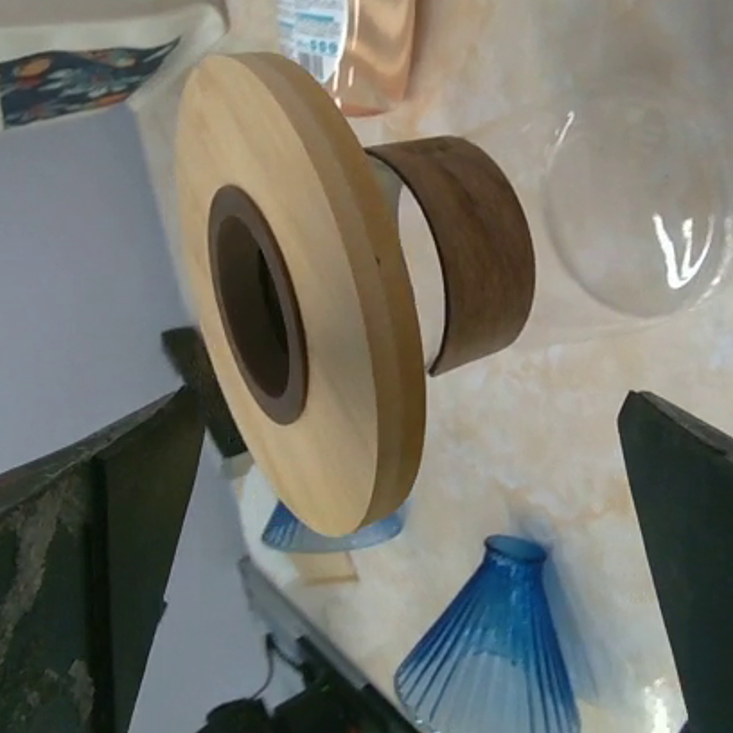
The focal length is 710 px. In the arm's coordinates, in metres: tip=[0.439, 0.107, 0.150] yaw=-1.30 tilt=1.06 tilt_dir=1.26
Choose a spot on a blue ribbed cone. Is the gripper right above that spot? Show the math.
Blue ribbed cone: at (487, 672)
Where the gripper would land: (411, 404)
Offset right in the picture: about -0.080 m (measured in the arm's xy plane; from this camera angle, the point appears right of the landing spot)
Offset up in the picture: about -0.213 m
Picture right, in the arm's axes = (cos(yaw), sin(yaw)) = (cos(-1.30), sin(-1.30)) = (0.267, -0.964)
Picture up, in the arm's axes = (-sin(yaw), cos(yaw)) = (0.964, 0.267)
Move = offset right * picture right + offset up * picture up = -0.080 * (0.267, -0.964) + (-0.213) * (0.964, 0.267) = (-0.227, 0.020) m
New position = tip + move = (0.439, 0.107) + (-0.227, 0.020) = (0.212, 0.127) m
Length of the move = sqrt((-0.227)^2 + 0.020^2) = 0.228 m
Lined up (within 0.02 m)? 0.228 >= 0.02, so no
